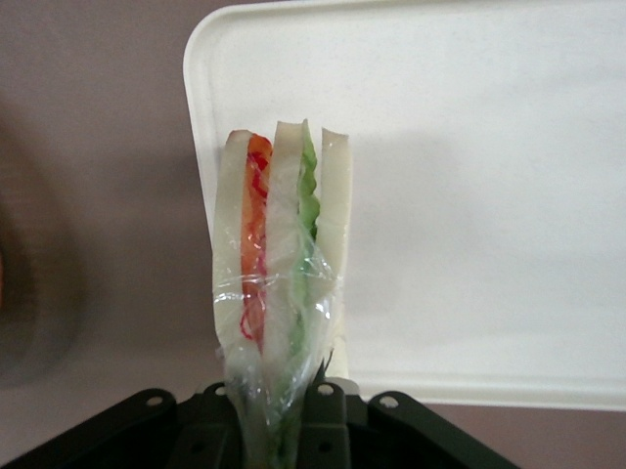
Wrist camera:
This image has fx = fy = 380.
the sandwich at (278, 321) depth estimate (centimeters): 11
closer one (the tray at (469, 147), the point at (22, 404)): tray at (469, 147)
the tray at (469, 147) / the sandwich at (278, 321) distance (centimeters): 17
shallower of the point at (345, 412) and the point at (117, 26): point at (345, 412)
the point at (78, 125) / the point at (22, 404) distance (centimeters): 28
line length the point at (345, 412) to the point at (201, 245) (centimeters): 19
